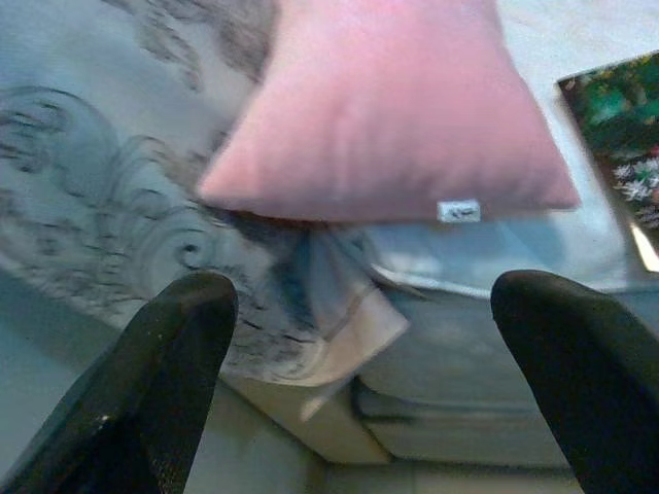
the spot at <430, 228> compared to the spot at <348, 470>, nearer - The spot at <430, 228>
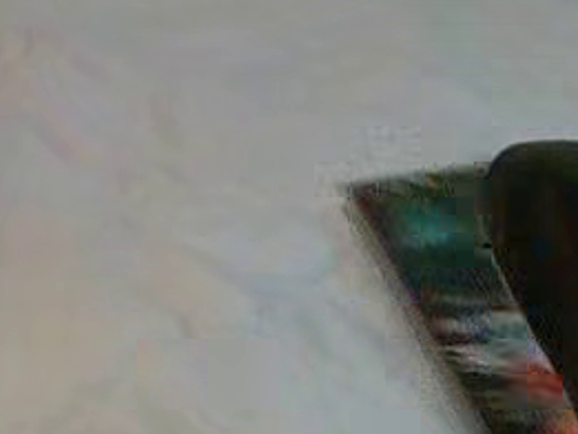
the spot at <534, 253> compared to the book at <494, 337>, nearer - The spot at <534, 253>
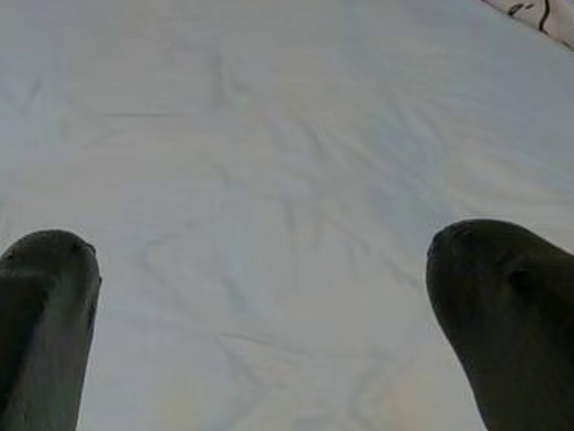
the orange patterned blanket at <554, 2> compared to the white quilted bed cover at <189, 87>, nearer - The white quilted bed cover
